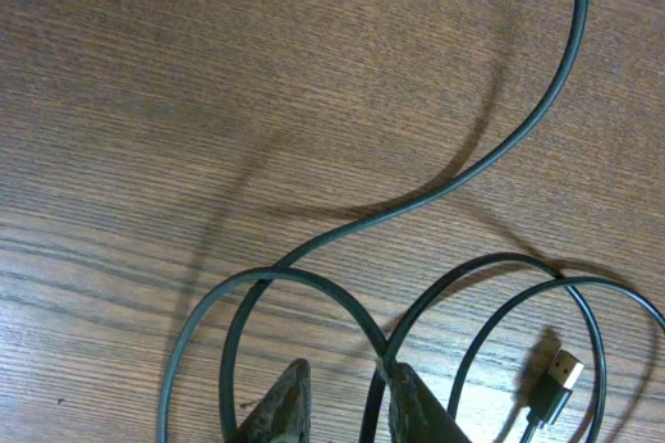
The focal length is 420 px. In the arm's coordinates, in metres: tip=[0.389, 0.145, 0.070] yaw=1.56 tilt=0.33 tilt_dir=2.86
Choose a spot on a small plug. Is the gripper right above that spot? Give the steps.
Small plug: at (550, 396)
Spot straight below the gripper: (337, 293)
Offset right in the picture: about 0.091 m
Offset up in the picture: about -0.045 m
Picture right, in the arm's axes = (cos(yaw), sin(yaw)) = (cos(1.56), sin(1.56)) = (0.011, 1.000)
Picture up, in the arm's axes = (-sin(yaw), cos(yaw)) = (-1.000, 0.011)
Move = offset right * picture right + offset up * picture up = 0.091 * (0.011, 1.000) + (-0.045) * (-1.000, 0.011) = (0.046, 0.091) m
Target = tip + move = (0.389, 0.145) + (0.046, 0.091) = (0.435, 0.236) m
Length of the move = sqrt(0.046^2 + 0.091^2) = 0.102 m
Lined up (within 0.02 m)? 0.102 >= 0.02, so no
